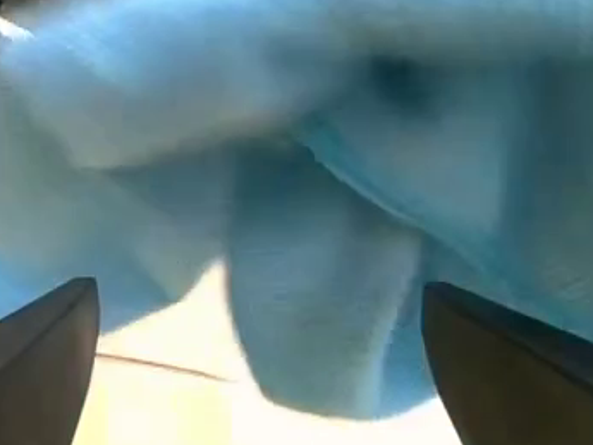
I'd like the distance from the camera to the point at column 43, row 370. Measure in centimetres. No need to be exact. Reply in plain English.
From the viewpoint of this photo, the point at column 43, row 370 is 8 centimetres away.
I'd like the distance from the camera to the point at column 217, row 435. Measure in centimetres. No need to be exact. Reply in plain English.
From the viewpoint of this photo, the point at column 217, row 435 is 37 centimetres away.
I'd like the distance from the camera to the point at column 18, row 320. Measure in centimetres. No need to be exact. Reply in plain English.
From the viewpoint of this photo, the point at column 18, row 320 is 8 centimetres away.
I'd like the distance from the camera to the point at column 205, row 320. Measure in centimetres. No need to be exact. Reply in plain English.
From the viewpoint of this photo, the point at column 205, row 320 is 44 centimetres away.
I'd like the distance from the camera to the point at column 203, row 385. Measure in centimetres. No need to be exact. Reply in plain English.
From the viewpoint of this photo, the point at column 203, row 385 is 39 centimetres away.
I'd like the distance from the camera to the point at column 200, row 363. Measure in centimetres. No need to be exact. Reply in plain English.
From the viewpoint of this photo, the point at column 200, row 363 is 40 centimetres away.
